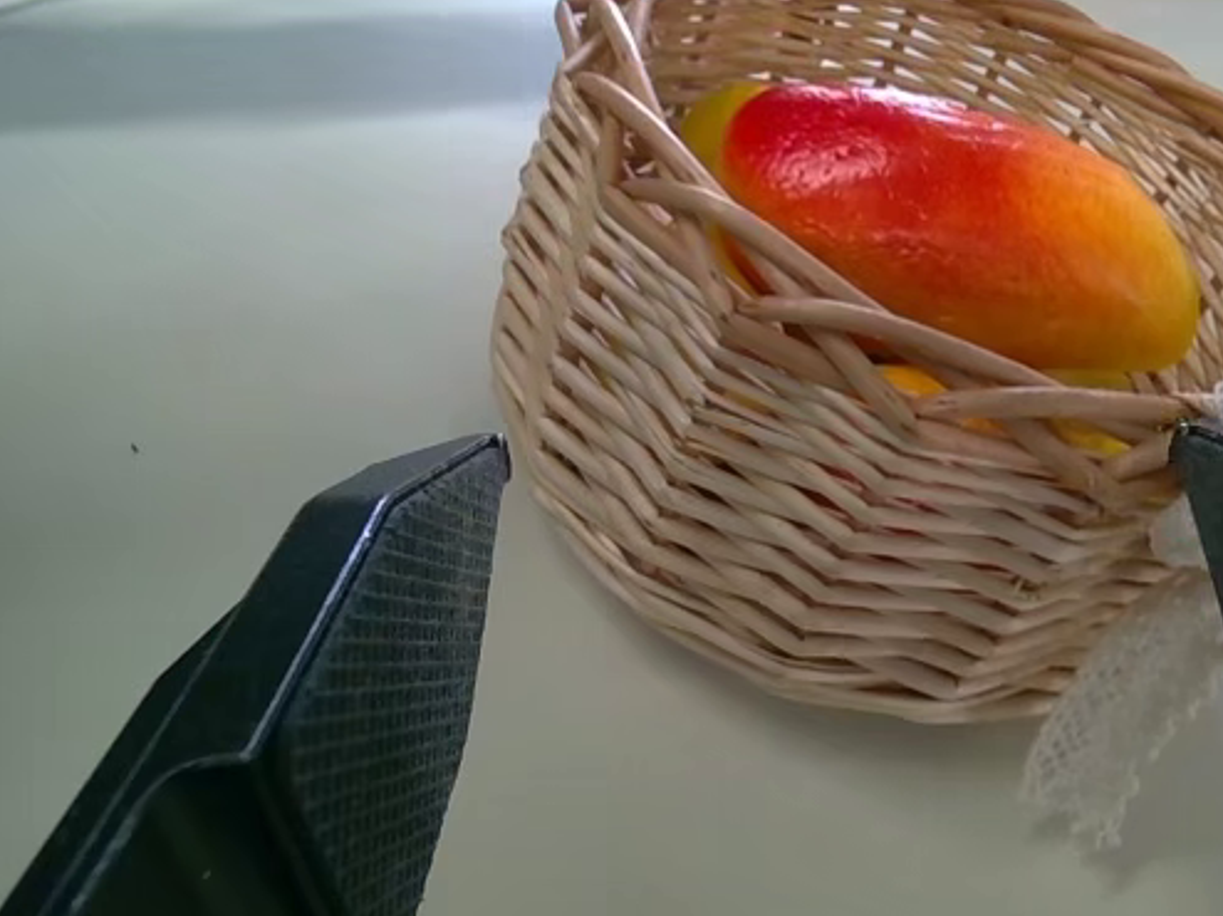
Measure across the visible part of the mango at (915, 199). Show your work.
Actual size: about 12.5 cm
Opposite edges: (692, 112), (1197, 309)
Apparent size = sqrt((1197 - 692)^2 + (309 - 112)^2) = 542 px
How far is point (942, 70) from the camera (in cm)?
31.7
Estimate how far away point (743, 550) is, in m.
0.186
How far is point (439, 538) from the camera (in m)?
0.083
